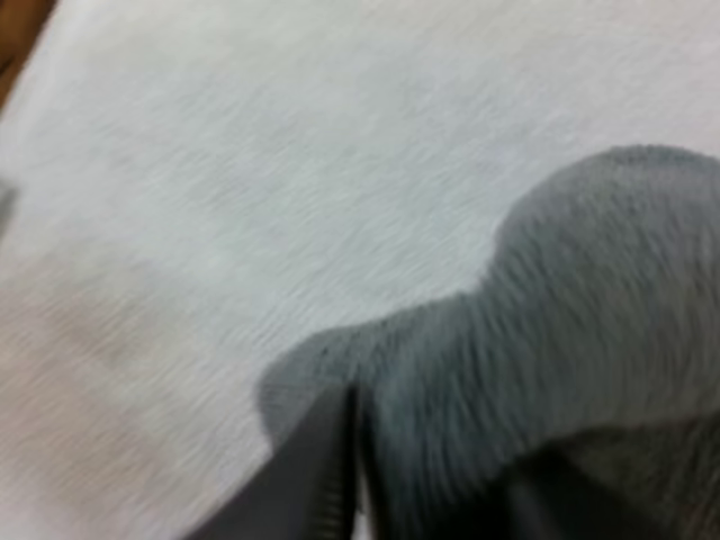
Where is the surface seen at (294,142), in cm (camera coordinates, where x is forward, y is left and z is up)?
(42.3, 4.6, 8.5)

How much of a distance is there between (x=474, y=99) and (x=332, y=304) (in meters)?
0.136

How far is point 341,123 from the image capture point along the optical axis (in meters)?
0.410

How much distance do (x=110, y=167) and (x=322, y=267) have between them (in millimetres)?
203

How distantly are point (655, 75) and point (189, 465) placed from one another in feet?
1.054

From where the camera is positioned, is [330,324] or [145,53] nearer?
[330,324]

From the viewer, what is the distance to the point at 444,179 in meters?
0.369

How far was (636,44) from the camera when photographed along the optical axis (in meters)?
0.339

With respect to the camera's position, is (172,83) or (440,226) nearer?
(440,226)

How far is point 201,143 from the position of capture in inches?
18.05

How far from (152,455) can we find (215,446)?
0.046 metres

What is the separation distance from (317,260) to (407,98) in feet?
0.348

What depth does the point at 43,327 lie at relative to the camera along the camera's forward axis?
0.481 metres

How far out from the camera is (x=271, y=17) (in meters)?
0.458

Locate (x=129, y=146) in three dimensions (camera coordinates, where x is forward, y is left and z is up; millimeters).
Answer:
(490, 169, 95)

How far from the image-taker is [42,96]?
1.810 ft

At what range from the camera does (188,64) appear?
48.4 cm

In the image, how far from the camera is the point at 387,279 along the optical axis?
1.210 ft

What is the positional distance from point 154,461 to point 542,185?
271mm

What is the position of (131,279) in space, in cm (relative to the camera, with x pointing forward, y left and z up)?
(45.5, 15.7, 0.1)
